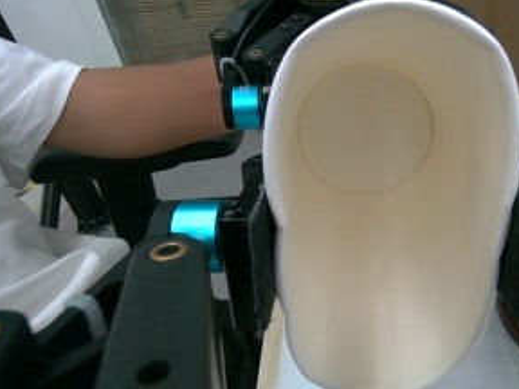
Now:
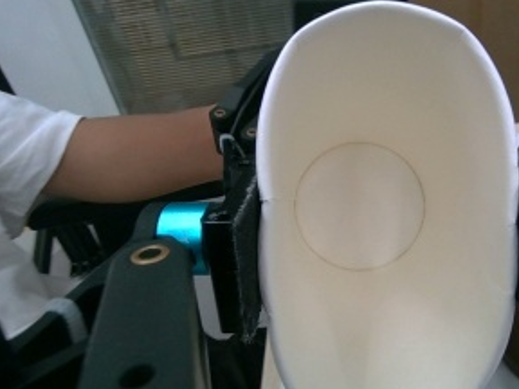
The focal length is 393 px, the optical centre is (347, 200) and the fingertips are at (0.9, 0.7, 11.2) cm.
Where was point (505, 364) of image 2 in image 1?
[510, 336]
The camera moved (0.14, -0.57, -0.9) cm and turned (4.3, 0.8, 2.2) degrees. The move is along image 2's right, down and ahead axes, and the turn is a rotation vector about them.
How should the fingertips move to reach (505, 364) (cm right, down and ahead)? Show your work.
In image 1: (510, 336)
Lens distortion: small
Without the rotation = (510, 336) rotated by (-4.3, -0.8, -2.2) degrees = (514, 363)
Parallax in x = 514 - 505 = 9 px, too small to triangulate
Depth: about 24.8 cm
Right of the camera = (x - centre x) * depth / focal length = (505 - 347) * 24.8 / 393 = 10.0 cm
Down from the camera = (y - centre y) * depth / focal length = (364 - 200) * 24.8 / 393 = 10.3 cm
From the fingertips = (right, down, depth) - fingertips = (10.0, 10.3, 24.8) - (0.9, 0.7, 11.2) = (9.1, 9.6, 13.6) cm
Between the fingers? no
